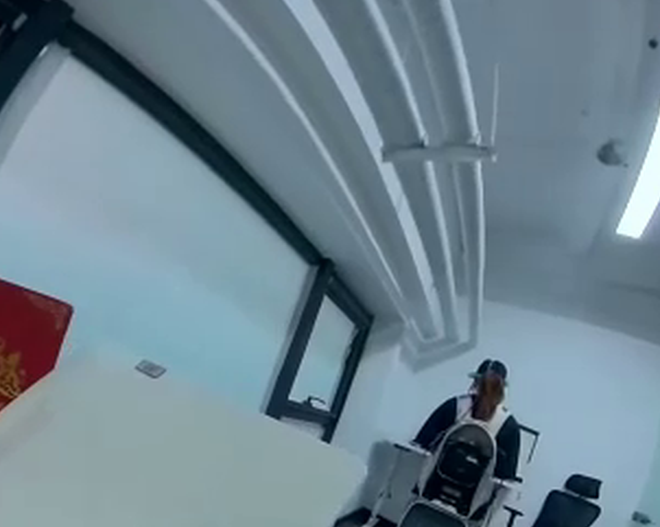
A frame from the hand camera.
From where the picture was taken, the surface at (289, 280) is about 1789 mm away.
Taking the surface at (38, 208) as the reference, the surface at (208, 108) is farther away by 385 mm.
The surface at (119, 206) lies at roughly 949 mm from the camera.
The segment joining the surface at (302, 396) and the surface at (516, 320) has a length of 2378 mm.
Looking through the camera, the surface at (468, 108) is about 1127 mm away.
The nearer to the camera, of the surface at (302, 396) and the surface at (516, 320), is the surface at (302, 396).
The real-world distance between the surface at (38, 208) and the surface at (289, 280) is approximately 1240 mm.
